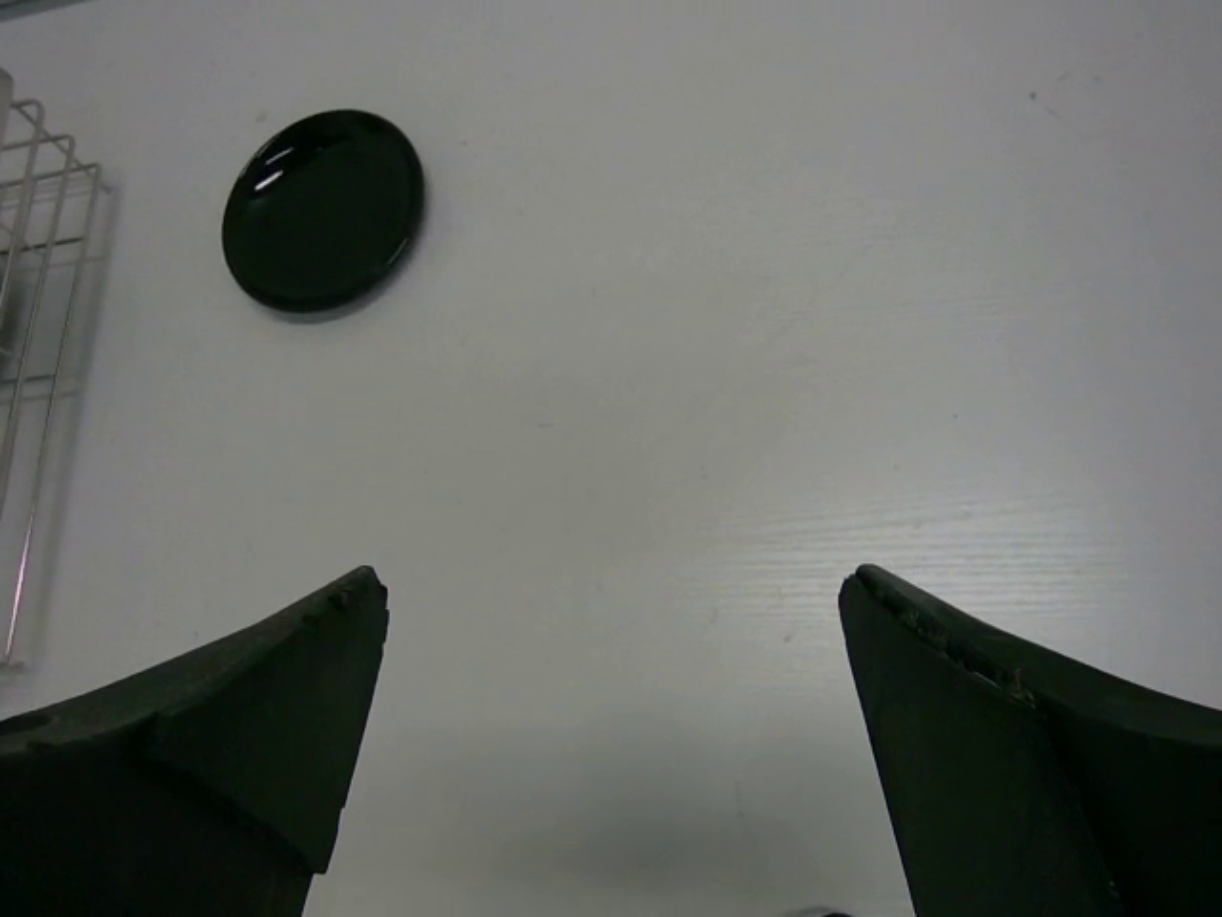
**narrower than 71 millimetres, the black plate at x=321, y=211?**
No

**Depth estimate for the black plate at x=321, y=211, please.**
About 19.9 inches

